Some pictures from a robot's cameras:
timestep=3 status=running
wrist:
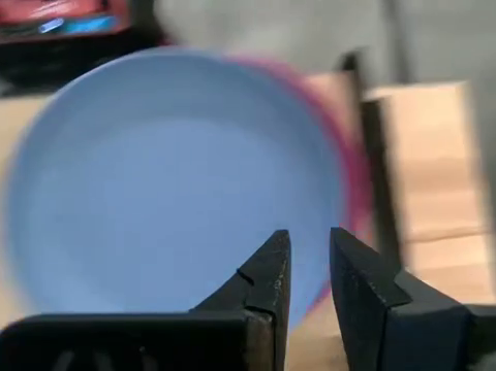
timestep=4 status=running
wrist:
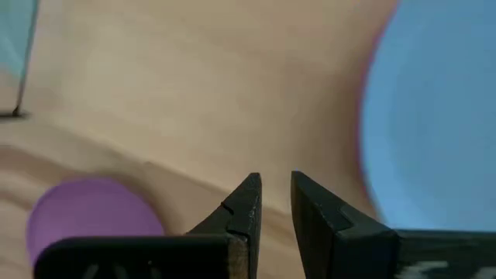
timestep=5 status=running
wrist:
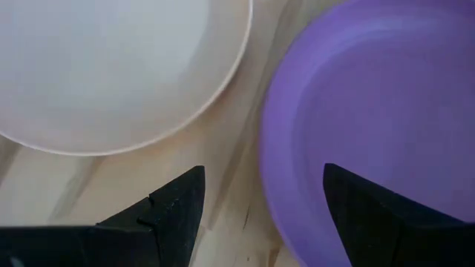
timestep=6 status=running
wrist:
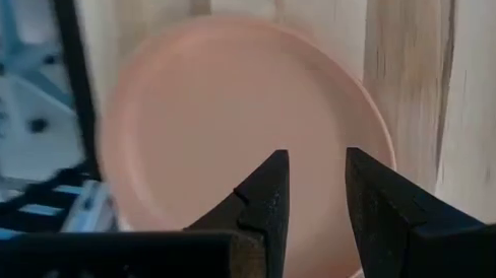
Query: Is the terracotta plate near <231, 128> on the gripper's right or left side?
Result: Left, judging by the image.
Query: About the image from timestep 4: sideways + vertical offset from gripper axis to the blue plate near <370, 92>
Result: Slide 53 mm right and 32 mm up.
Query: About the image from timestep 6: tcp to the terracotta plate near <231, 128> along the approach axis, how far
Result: Estimated 96 mm.
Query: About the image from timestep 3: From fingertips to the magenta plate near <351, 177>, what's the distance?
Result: The gap is 136 mm.
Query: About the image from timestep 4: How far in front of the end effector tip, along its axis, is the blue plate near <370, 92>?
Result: 41 mm more.
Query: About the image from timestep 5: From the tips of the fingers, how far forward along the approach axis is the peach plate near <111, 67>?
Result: Approx. 67 mm.
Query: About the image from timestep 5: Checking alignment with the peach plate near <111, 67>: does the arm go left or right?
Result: The peach plate near <111, 67>? left.
